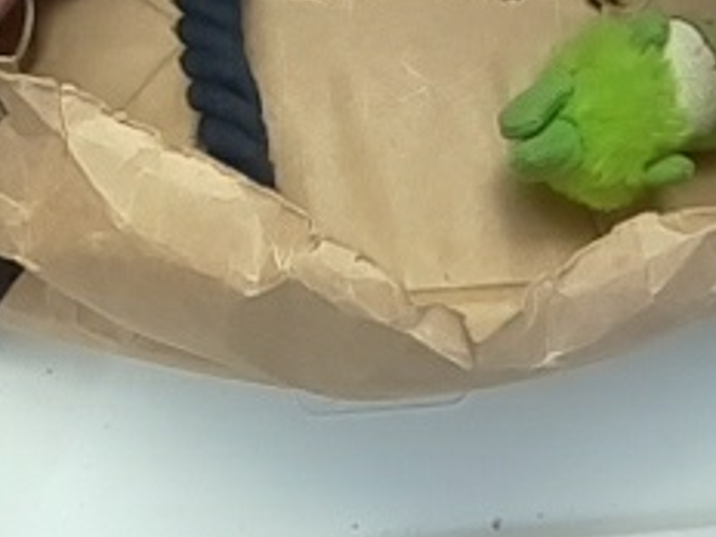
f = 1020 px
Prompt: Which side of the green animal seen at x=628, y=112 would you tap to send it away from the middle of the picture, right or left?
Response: Left

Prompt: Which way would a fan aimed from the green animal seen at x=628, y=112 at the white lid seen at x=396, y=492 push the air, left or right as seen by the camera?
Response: Left

